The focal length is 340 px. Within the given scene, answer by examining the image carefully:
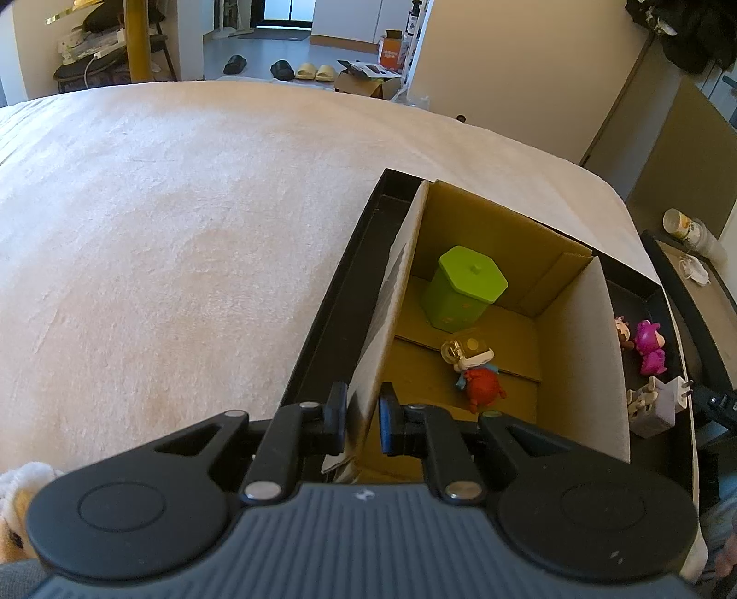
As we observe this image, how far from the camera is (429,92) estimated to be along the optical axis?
3.765 ft

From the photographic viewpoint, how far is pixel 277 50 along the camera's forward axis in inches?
67.03

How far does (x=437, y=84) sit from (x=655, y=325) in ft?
4.05

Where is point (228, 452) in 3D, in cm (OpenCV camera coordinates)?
(-3.2, 3.4, 7.2)

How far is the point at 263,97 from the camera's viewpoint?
434 millimetres

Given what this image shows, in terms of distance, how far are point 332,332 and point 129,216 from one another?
233 millimetres

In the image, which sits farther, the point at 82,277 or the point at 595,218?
the point at 595,218

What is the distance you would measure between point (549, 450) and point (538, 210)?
38.5 cm

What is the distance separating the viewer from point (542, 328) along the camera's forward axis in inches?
9.94

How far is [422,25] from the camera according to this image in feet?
3.14

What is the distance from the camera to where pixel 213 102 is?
0.41m

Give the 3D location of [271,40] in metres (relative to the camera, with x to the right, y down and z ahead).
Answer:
(-0.667, -1.924, 1.839)

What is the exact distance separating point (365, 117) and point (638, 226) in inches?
22.72

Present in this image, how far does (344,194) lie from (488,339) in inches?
7.64

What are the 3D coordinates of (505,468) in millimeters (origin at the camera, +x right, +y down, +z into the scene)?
(32, 36, 66)

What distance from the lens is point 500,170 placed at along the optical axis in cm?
41.5

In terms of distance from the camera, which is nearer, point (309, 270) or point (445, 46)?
point (309, 270)

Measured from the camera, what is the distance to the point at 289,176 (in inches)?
13.01

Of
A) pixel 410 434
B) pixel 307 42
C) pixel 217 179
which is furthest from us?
pixel 307 42

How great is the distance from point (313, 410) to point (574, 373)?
178mm

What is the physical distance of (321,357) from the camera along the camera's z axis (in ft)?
0.73

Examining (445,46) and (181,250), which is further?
(445,46)

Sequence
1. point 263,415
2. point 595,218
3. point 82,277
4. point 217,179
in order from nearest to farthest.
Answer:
point 263,415 → point 82,277 → point 217,179 → point 595,218
